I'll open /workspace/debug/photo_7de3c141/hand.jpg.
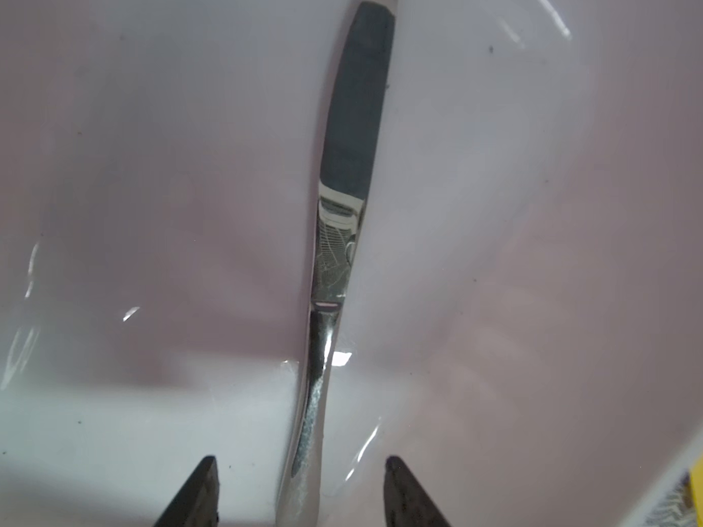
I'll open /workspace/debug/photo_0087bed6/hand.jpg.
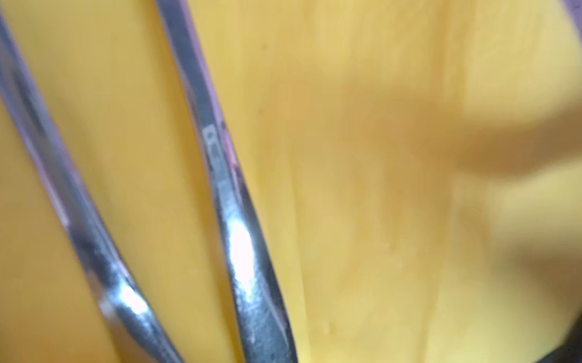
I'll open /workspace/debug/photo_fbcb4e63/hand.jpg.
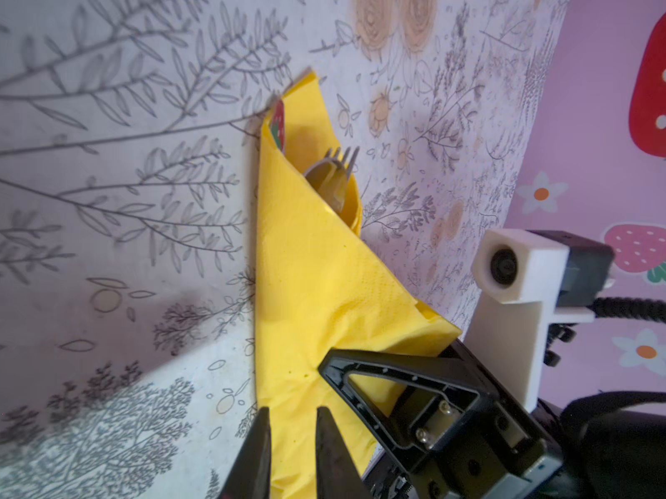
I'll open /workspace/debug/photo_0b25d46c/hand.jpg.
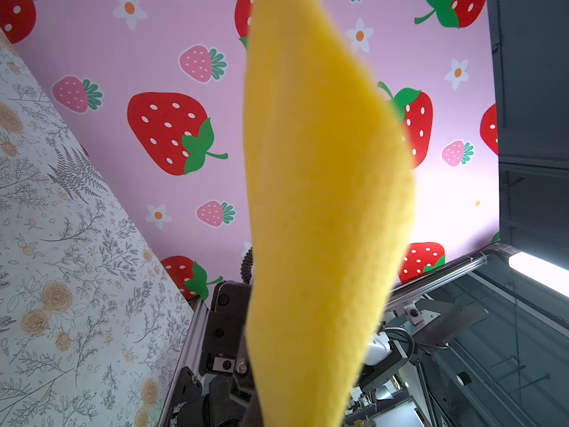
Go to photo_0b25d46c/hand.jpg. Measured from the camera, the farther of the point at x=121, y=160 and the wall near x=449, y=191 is the wall near x=449, y=191.
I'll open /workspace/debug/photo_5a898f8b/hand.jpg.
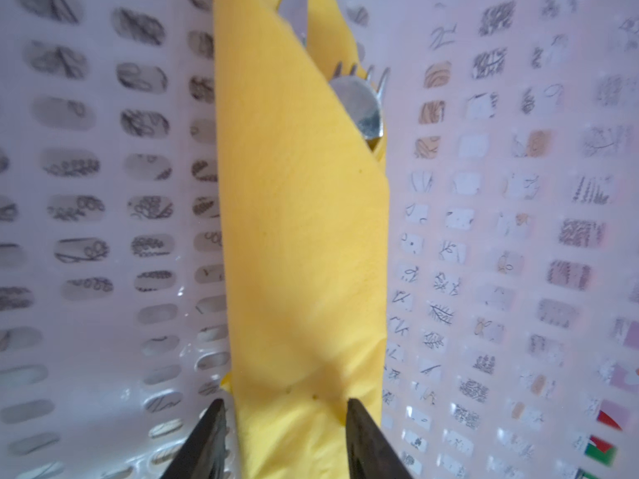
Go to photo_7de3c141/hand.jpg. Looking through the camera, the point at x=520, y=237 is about 13.3 cm away.
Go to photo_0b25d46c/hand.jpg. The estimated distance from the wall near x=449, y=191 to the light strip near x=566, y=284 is 31.6 cm.
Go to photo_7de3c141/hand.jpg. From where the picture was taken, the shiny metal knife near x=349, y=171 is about 10.7 cm away.
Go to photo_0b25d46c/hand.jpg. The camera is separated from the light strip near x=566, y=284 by 54.1 cm.
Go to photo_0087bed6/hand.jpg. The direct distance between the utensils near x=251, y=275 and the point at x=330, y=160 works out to 2.7 cm.
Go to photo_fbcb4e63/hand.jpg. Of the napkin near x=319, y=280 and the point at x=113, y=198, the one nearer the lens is the point at x=113, y=198.
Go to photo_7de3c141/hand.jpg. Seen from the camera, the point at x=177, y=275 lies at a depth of 9.8 cm.
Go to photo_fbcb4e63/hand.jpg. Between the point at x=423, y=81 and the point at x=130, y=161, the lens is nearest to the point at x=130, y=161.
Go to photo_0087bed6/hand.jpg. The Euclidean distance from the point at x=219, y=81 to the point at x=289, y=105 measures 1.3 cm.
